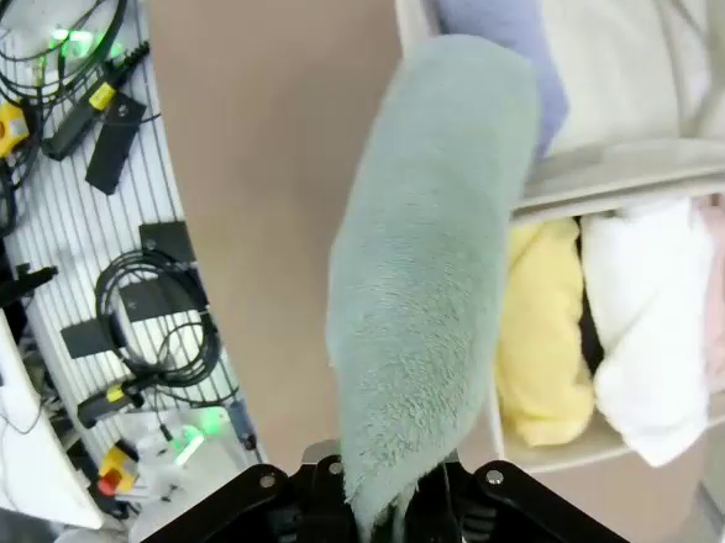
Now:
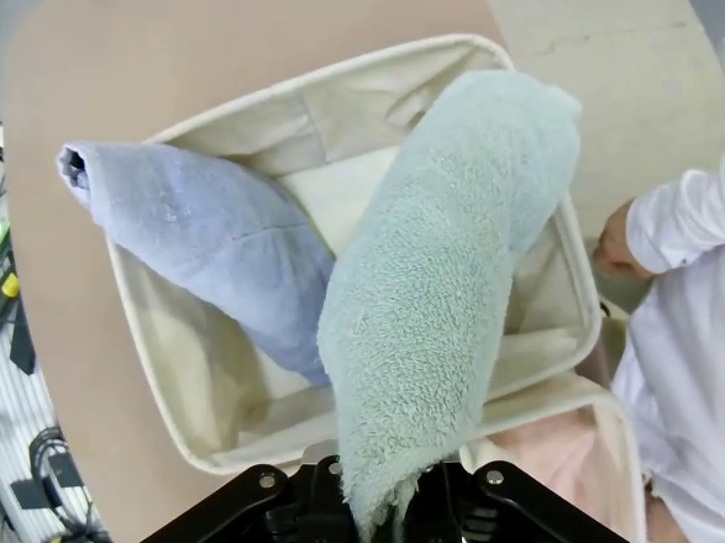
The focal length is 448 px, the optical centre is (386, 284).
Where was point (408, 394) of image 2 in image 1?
moved
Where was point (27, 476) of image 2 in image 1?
[85, 318]
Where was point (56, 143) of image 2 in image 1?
out of view
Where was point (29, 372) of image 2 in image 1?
[107, 191]
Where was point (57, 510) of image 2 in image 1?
[120, 351]
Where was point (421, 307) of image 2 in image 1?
moved
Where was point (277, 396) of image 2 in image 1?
hidden
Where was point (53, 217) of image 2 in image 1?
[215, 1]
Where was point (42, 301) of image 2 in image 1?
[186, 86]
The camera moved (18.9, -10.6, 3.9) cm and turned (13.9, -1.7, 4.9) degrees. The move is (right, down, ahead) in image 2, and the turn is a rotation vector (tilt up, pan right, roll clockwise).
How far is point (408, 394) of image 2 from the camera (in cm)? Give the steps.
Match in image 1: it moved, so can't triangulate
Estimated depth: about 10.0 cm
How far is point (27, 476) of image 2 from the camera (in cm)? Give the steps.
Match in image 1: (85, 318)
Lens distortion: too large to triangulate
Estimated depth: about 60.4 cm
